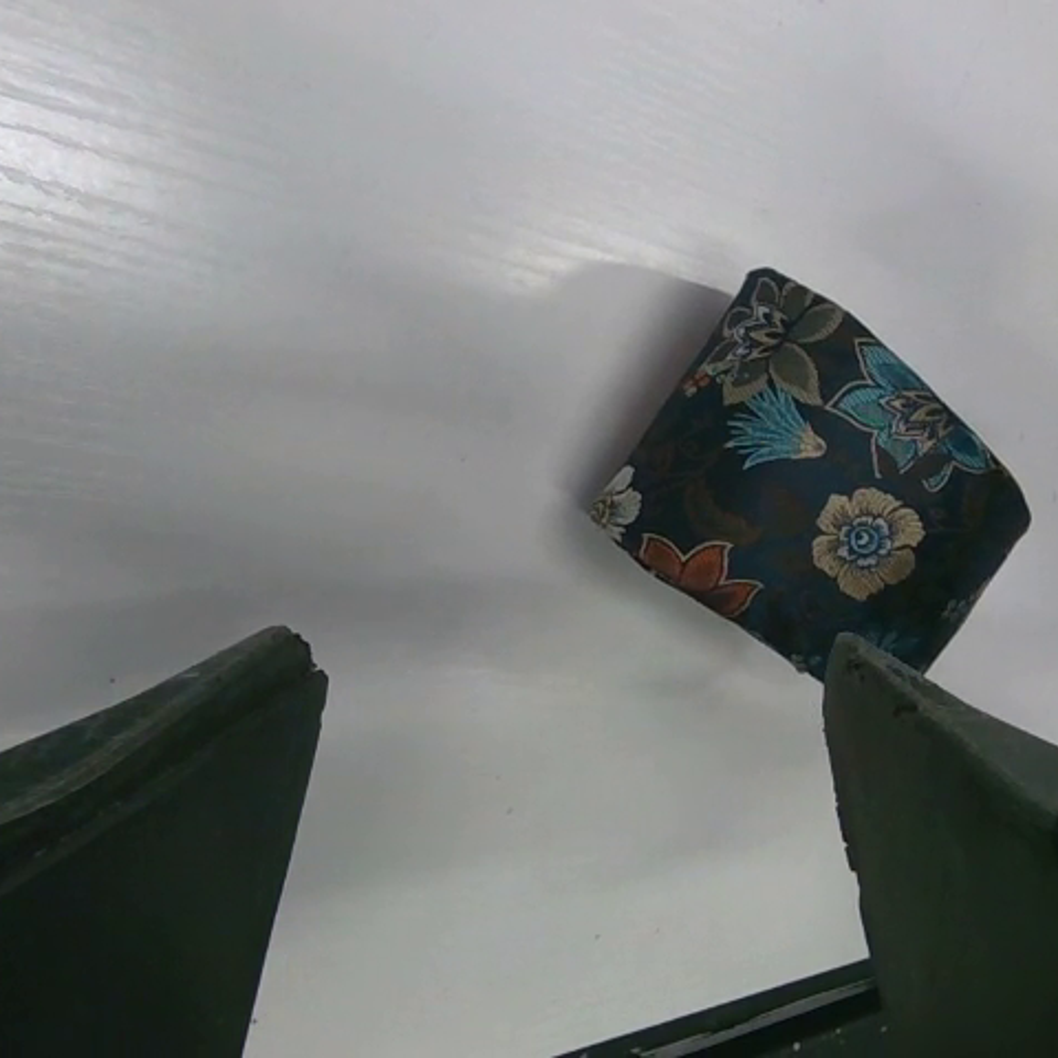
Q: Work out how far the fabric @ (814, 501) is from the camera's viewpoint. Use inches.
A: 8.0 inches
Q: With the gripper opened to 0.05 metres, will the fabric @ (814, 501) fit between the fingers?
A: no
